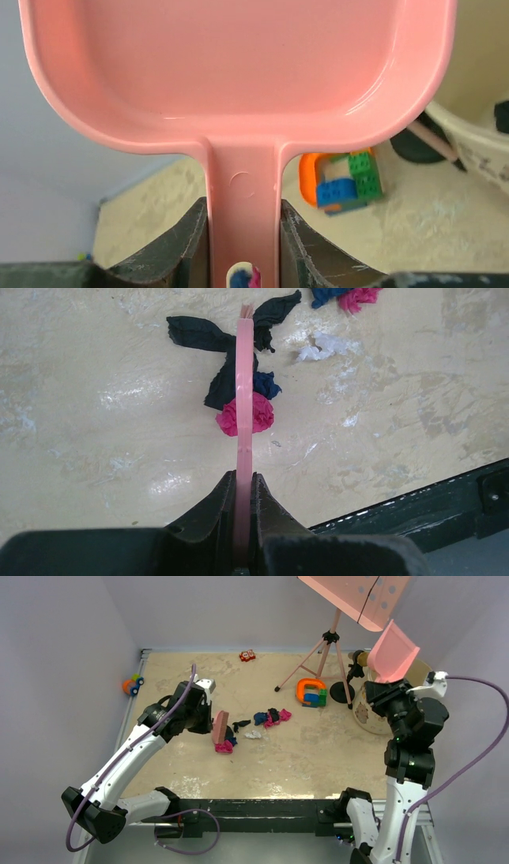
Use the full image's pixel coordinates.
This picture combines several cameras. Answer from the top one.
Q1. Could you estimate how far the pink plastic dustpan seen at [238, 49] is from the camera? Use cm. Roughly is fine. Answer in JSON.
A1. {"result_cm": 13}

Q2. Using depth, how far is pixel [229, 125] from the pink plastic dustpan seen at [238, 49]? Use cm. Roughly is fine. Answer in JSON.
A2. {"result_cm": 3}

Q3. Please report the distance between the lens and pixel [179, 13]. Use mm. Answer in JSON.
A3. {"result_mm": 130}

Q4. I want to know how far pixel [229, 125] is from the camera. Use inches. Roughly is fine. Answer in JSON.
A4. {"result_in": 5}

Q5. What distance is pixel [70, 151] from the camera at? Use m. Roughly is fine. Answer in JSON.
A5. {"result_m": 0.90}

